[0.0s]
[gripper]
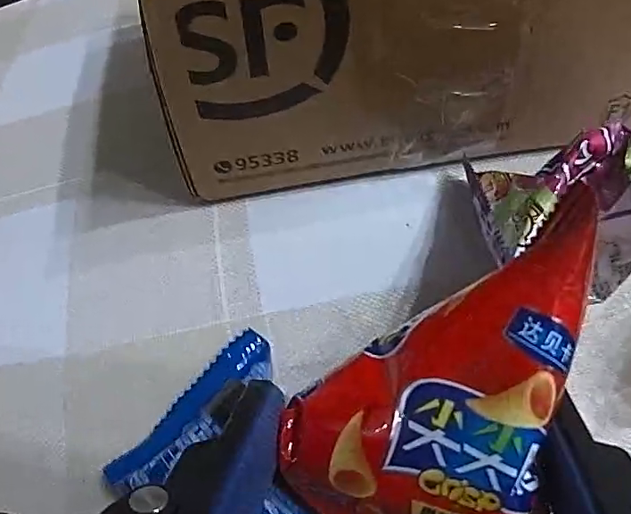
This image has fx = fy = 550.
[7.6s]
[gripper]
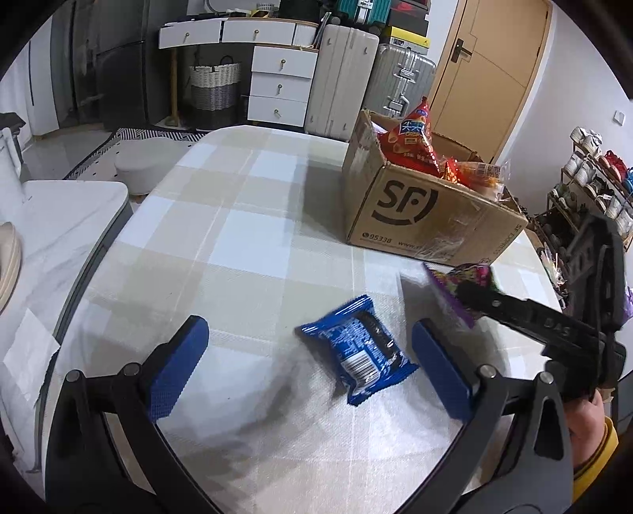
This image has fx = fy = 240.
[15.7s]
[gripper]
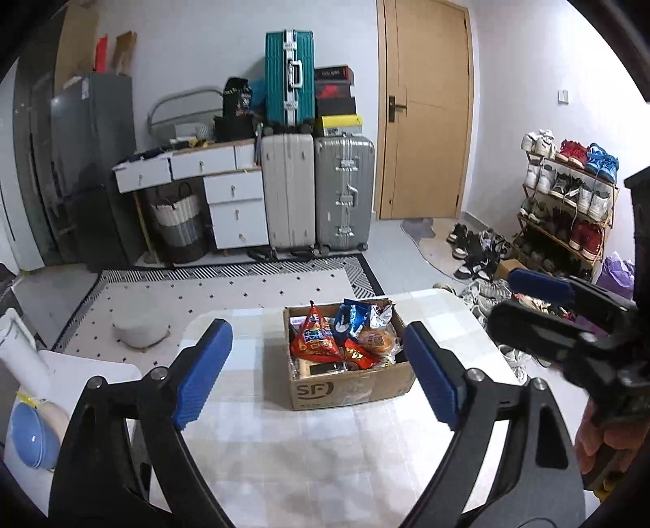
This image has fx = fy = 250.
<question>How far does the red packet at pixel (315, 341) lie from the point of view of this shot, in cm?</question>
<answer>44 cm</answer>
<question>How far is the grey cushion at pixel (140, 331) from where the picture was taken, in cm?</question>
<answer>92 cm</answer>
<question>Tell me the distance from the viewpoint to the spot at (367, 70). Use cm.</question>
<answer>158 cm</answer>
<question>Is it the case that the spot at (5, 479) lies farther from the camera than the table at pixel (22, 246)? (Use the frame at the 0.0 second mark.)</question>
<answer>no</answer>
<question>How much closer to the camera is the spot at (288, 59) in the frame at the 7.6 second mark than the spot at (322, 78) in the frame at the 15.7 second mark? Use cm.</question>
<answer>27 cm</answer>
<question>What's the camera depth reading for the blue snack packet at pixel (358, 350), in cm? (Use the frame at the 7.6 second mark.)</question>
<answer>17 cm</answer>
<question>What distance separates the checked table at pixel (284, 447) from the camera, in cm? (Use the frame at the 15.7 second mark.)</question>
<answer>34 cm</answer>
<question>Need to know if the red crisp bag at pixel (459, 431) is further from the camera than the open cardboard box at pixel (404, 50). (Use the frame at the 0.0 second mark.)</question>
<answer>no</answer>
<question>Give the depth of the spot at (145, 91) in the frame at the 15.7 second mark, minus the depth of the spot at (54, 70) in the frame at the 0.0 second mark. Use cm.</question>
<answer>98 cm</answer>
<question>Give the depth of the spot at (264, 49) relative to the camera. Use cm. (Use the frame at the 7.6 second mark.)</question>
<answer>103 cm</answer>
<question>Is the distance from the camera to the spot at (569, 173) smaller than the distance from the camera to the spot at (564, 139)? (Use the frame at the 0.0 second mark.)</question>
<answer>yes</answer>
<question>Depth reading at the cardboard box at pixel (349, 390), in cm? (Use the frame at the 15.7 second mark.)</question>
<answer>38 cm</answer>
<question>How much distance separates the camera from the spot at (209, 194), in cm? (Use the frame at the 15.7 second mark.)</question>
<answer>142 cm</answer>
